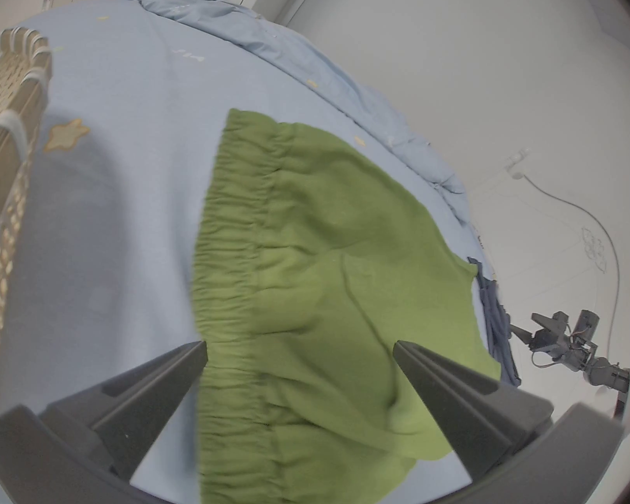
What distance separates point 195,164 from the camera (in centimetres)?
11.9

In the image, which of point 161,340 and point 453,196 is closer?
point 161,340

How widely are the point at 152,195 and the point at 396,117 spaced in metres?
0.730

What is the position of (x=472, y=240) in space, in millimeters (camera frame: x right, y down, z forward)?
(746, -54, 819)

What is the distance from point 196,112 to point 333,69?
46.1 cm

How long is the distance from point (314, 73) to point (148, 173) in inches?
18.63

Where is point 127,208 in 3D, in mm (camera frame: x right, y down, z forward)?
(-101, -24, 81)

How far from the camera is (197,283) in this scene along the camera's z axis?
9.1 cm

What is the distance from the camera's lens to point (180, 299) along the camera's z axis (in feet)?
0.275

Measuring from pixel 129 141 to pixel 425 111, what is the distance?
163.2cm

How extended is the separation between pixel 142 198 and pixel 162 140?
0.184ft

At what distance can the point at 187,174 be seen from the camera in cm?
11.3

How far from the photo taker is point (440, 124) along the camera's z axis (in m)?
1.166

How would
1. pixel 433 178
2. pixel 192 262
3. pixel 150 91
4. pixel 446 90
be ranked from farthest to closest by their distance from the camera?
1. pixel 446 90
2. pixel 433 178
3. pixel 150 91
4. pixel 192 262

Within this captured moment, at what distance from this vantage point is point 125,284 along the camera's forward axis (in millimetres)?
69

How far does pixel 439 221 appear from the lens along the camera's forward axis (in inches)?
19.17

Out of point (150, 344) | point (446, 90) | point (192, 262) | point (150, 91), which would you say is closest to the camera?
point (150, 344)

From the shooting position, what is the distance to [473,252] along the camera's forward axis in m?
0.702

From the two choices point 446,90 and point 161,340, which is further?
point 446,90

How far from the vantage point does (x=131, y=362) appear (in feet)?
0.193

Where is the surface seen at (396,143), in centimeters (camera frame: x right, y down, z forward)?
(22.5, -29.3, 48.7)

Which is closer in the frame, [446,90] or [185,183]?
[185,183]

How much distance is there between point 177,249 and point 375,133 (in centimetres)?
52.4
